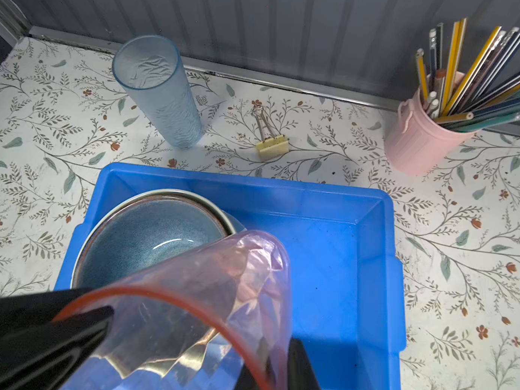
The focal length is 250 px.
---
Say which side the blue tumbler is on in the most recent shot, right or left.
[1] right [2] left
2
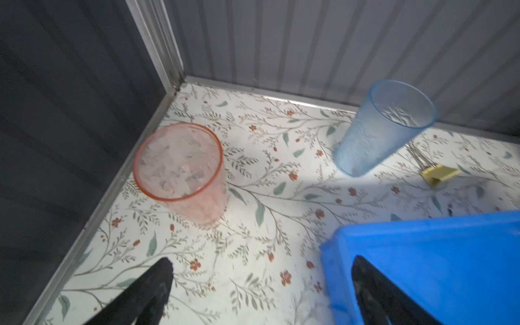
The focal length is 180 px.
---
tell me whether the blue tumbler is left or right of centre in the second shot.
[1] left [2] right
2
